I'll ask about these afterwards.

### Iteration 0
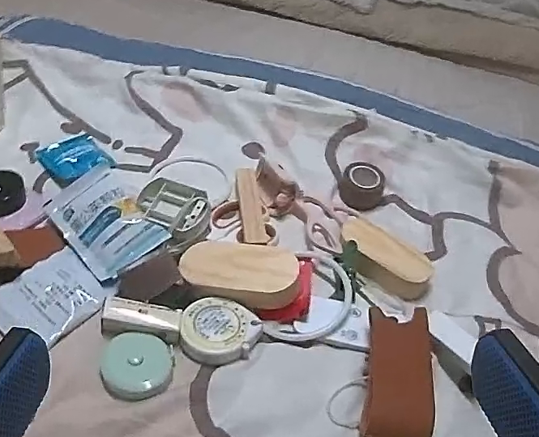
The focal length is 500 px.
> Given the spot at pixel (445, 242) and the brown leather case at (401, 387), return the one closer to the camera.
brown leather case at (401, 387)

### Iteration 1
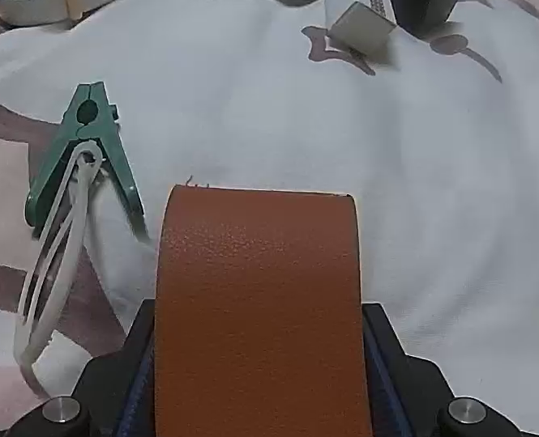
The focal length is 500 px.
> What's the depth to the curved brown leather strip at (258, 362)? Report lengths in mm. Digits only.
93
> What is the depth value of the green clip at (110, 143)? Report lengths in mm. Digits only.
133
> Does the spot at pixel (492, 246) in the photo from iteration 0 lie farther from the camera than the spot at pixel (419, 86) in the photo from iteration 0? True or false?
False
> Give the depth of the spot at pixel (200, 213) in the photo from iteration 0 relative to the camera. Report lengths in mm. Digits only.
422
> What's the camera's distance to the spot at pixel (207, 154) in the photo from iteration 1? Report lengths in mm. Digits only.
143
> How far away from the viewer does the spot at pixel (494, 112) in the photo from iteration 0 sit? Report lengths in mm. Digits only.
678
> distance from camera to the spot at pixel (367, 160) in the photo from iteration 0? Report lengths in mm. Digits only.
500
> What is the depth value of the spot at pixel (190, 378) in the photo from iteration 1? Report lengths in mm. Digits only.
91
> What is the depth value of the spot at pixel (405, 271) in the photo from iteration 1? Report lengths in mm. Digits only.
127
